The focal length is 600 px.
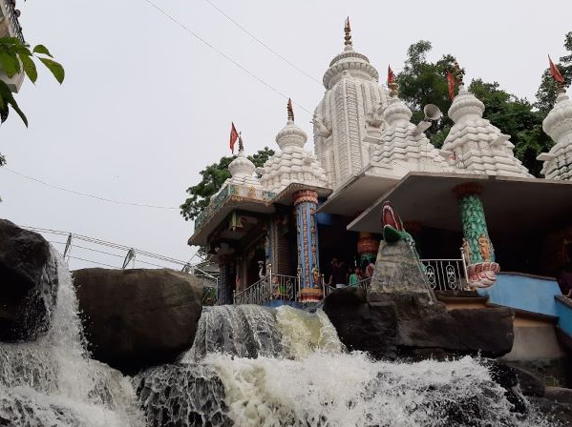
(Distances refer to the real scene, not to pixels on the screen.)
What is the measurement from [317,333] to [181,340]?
130 inches

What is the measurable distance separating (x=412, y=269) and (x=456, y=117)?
9.82 metres

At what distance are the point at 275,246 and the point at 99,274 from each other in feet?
39.2

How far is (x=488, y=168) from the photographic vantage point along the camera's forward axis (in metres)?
16.8

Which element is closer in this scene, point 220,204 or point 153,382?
point 153,382

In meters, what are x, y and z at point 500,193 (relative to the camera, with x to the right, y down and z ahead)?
(5.43, -0.53, 15.20)

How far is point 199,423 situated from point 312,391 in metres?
1.35

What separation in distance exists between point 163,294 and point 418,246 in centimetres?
1127

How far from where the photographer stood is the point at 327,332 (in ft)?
33.5

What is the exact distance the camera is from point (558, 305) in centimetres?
1230

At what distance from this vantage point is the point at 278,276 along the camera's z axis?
61.8ft

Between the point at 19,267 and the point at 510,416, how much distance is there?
644cm

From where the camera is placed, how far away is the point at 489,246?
14.3 m

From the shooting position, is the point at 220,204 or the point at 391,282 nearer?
the point at 391,282

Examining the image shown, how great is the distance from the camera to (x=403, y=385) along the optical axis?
7.70 metres

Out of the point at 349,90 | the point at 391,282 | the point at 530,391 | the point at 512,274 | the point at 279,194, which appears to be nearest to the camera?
the point at 530,391

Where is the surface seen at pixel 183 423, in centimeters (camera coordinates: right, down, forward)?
(-115, 236, 676)

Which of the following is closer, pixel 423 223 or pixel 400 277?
pixel 400 277

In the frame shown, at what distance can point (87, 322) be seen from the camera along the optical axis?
7.62 meters

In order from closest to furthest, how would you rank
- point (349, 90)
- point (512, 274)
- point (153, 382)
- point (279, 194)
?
point (153, 382)
point (512, 274)
point (279, 194)
point (349, 90)

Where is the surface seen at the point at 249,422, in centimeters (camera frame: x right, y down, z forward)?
(-41, 233, 675)

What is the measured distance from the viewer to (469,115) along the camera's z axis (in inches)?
728

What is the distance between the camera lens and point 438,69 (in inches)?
1307
